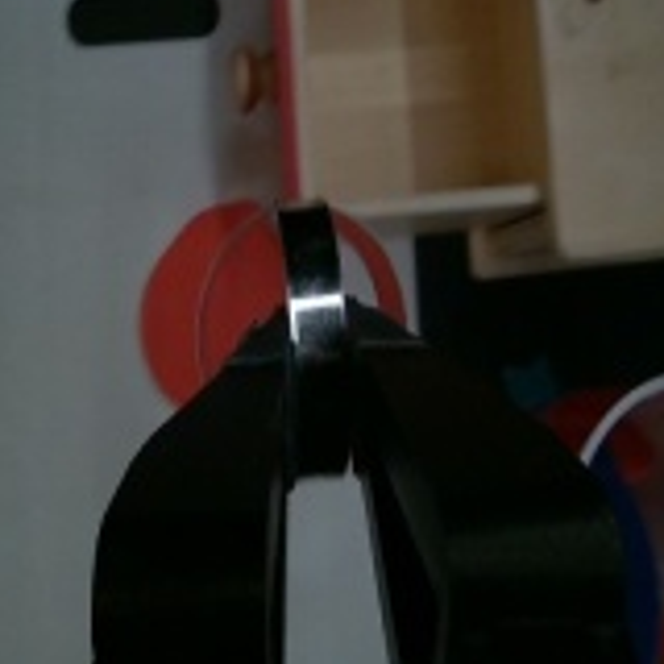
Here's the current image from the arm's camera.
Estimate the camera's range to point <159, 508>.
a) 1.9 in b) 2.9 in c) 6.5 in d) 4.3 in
b
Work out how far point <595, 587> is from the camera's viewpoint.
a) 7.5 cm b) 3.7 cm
a
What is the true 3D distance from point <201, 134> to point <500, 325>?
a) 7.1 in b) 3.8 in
a
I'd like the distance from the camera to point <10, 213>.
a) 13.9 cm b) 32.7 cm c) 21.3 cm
b
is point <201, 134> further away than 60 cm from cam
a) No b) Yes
a
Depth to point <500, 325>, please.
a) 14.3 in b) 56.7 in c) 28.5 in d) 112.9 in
a
